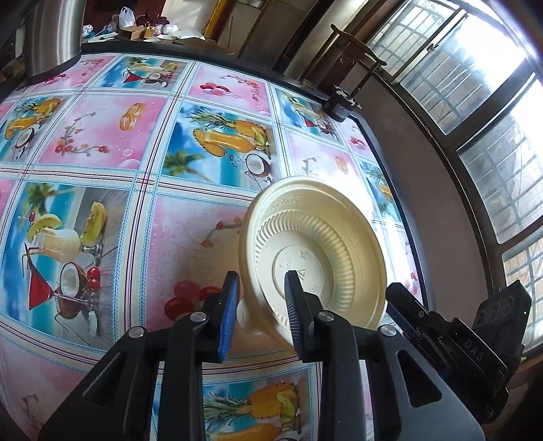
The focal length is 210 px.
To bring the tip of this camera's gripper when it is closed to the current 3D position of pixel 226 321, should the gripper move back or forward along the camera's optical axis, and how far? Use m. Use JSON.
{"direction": "back", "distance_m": 0.049}

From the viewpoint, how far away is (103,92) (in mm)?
175

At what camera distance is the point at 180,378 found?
47 mm

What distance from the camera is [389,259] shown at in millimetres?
249

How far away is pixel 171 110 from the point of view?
20.6cm

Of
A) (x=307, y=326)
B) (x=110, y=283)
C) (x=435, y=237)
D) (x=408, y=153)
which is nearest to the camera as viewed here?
(x=307, y=326)

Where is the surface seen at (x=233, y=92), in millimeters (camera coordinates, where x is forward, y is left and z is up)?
(275, 42, 198)

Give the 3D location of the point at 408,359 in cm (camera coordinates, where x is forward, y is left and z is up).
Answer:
(5.1, -5.6, -5.2)

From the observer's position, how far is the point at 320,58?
3.607 ft

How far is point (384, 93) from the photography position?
0.99 meters

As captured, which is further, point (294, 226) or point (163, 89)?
point (163, 89)

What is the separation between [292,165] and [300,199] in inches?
3.34

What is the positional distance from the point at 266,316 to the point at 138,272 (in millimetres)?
91

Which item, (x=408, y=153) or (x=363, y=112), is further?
(x=363, y=112)

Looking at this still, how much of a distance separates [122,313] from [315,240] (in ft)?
0.58

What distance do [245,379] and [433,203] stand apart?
45.05 inches

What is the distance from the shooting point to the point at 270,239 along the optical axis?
176mm

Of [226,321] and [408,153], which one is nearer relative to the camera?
[226,321]

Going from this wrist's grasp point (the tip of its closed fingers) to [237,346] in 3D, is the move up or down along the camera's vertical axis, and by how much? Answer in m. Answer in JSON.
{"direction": "down", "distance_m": 0.054}

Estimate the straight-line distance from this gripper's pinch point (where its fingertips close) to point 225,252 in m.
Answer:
0.04

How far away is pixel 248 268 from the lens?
0.384 feet

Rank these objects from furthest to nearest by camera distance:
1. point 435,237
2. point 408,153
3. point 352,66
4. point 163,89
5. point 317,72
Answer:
point 317,72, point 352,66, point 408,153, point 435,237, point 163,89

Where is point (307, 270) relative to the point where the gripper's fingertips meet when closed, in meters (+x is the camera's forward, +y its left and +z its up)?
(0.055, -0.043, -0.009)

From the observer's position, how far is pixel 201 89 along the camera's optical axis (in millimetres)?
247

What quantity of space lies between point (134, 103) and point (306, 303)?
0.875ft

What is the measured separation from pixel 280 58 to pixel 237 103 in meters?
1.72

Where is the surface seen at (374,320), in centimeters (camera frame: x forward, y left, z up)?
(14.4, -9.6, -8.3)
